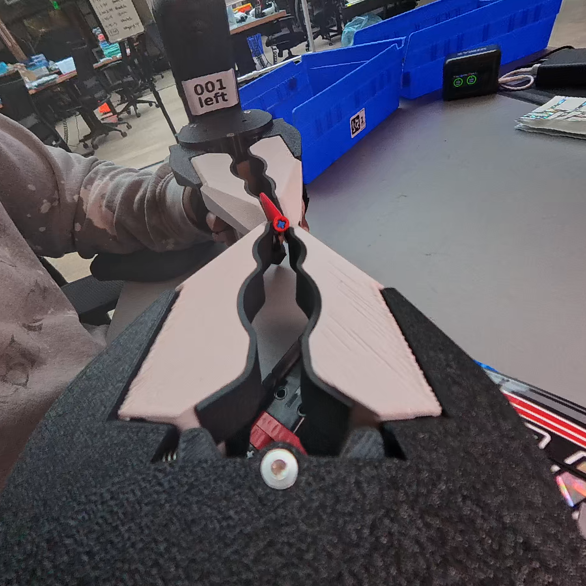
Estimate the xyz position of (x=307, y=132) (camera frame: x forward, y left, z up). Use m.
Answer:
(0.389, -0.018, 0.203)

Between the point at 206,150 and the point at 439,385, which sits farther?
the point at 206,150

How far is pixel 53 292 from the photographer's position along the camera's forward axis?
314mm

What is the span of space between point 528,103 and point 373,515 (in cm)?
57.4

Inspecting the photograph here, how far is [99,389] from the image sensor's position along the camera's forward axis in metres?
0.069

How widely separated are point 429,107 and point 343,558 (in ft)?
2.012

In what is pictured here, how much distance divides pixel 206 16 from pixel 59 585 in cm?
25.6

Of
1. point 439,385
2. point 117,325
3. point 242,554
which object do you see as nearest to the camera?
point 242,554

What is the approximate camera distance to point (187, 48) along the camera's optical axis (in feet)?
0.650

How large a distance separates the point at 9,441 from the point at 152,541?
0.252m

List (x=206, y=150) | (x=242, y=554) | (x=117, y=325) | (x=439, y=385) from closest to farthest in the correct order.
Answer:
(x=242, y=554) < (x=439, y=385) < (x=206, y=150) < (x=117, y=325)

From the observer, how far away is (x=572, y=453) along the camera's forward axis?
4.60 inches

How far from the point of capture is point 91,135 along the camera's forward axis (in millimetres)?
4062

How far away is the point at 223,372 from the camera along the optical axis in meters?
0.073

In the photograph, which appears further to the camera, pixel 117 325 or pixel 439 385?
pixel 117 325

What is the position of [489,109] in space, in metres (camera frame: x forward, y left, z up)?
(0.452, -0.282, 0.267)

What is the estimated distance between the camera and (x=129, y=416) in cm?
6.5

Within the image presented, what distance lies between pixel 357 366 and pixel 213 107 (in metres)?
0.245

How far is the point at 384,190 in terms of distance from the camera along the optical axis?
380mm

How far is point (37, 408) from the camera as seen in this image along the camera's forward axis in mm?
241

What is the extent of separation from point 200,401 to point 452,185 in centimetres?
37.0

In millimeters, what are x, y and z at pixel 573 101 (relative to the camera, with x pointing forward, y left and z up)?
(385, -340, 235)
